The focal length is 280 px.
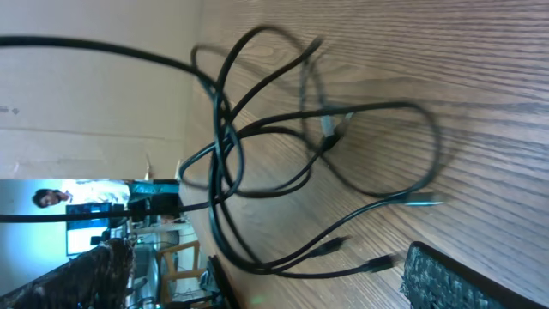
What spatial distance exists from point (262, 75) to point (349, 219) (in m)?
0.302

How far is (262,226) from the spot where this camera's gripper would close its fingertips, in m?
0.399

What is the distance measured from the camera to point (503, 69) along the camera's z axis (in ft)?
0.649

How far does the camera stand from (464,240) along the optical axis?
8.48 inches

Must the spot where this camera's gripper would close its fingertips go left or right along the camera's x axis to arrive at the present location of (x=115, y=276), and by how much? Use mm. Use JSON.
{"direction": "left", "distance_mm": 48}

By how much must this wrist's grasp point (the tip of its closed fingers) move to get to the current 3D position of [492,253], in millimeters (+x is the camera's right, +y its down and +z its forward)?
(160, 38, 105)

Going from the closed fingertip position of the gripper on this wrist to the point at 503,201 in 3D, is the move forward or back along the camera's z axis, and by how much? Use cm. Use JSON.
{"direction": "forward", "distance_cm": 10.0}

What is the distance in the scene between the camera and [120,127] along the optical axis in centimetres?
84.0

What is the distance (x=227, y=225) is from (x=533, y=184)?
0.522 meters

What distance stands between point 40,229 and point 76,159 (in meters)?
2.529

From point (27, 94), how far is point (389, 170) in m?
0.881

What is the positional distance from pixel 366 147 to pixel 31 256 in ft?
11.432

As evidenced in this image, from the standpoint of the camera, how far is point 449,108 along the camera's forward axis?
227mm

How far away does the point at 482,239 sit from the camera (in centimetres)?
20.5

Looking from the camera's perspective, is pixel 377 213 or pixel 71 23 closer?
pixel 377 213

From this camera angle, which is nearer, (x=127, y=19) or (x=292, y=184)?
(x=292, y=184)

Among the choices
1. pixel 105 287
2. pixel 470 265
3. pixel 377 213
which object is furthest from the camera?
pixel 377 213

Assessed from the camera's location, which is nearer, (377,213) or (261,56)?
(377,213)

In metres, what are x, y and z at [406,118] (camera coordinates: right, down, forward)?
(0.126, -0.033, 0.261)

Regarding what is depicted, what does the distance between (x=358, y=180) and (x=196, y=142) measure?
0.625 m

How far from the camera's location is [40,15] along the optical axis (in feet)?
2.206

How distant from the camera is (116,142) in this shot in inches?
33.27

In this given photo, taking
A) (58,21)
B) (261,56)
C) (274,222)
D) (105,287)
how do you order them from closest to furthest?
(105,287)
(274,222)
(261,56)
(58,21)

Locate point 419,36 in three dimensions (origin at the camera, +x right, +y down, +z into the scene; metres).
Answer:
(0.135, -0.106, 0.252)

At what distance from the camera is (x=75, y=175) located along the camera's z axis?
0.819m

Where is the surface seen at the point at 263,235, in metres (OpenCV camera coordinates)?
(-0.014, 0.142, 0.479)

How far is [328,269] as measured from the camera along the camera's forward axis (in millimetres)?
343
